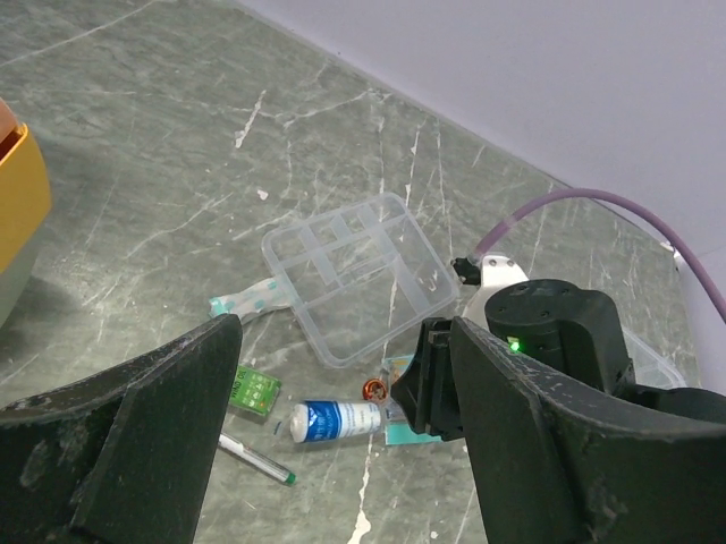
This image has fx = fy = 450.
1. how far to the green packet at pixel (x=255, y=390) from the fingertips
0.274 m
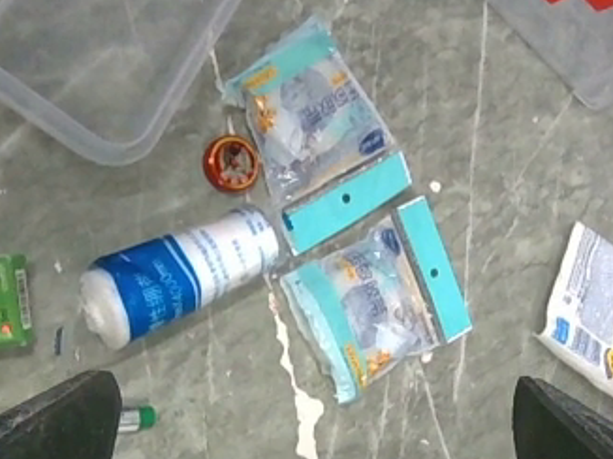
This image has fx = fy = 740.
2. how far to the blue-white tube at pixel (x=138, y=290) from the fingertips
0.157 m
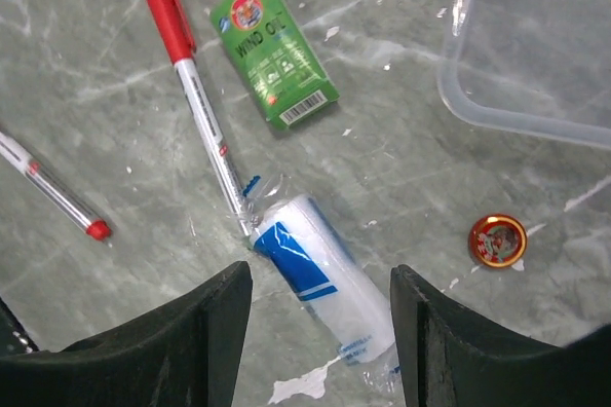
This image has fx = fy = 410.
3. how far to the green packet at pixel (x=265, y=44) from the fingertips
0.104 m
